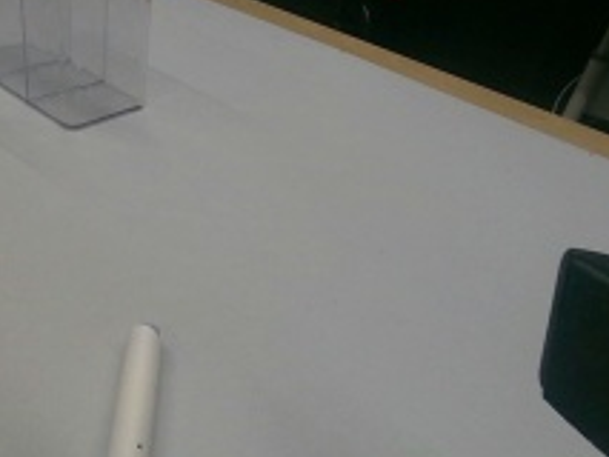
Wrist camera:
> How far away does the pen @ (130, 452) sit from the point where this was shot, in metres?
about 0.175m
> What's the range from the camera to the spot at pixel (287, 121), in metres?
about 0.406m
> Tell me the distance from the camera to the spot at pixel (510, 75). [metres]
about 2.008m
> I want to know how far the pen @ (130, 452) is from the spot at pixel (470, 318). [metres]
about 0.164m
> So how far is the spot at pixel (67, 55) from the spot at pixel (510, 75), in metres?
about 1.880m
> From this vantage point, how far off is the spot at pixel (578, 72), in metres?
about 1.856m
